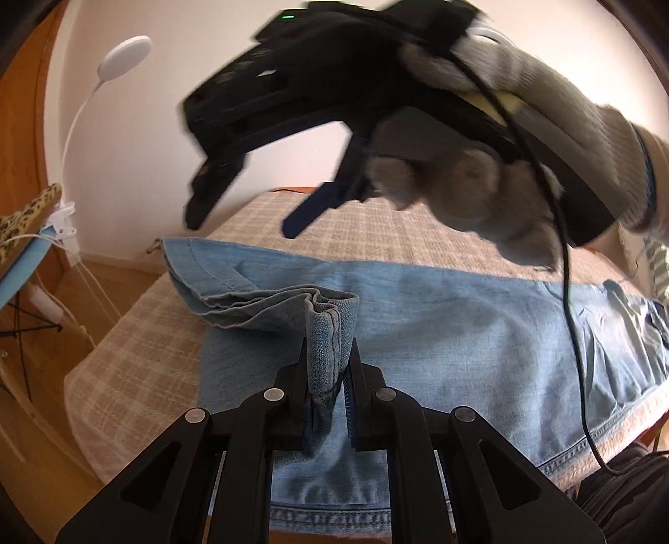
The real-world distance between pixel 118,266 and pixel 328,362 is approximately 127.6cm.
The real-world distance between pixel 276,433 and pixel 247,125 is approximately 11.2cm.
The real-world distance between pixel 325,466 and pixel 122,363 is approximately 17.8cm.
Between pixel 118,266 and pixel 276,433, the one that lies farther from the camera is pixel 118,266.
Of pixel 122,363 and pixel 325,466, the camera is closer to pixel 325,466.
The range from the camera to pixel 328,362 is 8.8cm.
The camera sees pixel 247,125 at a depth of 9.0cm.
